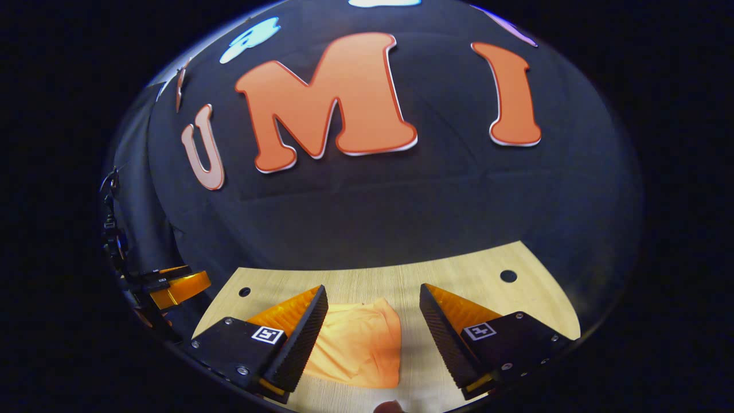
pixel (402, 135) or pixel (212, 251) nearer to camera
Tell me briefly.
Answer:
pixel (402, 135)
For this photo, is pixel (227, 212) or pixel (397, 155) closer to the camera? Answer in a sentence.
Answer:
The closer one is pixel (397, 155).
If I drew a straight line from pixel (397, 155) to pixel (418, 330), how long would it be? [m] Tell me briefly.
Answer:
Roughly 0.405 m in a straight line.
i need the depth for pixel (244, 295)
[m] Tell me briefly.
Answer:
Roughly 0.453 m.
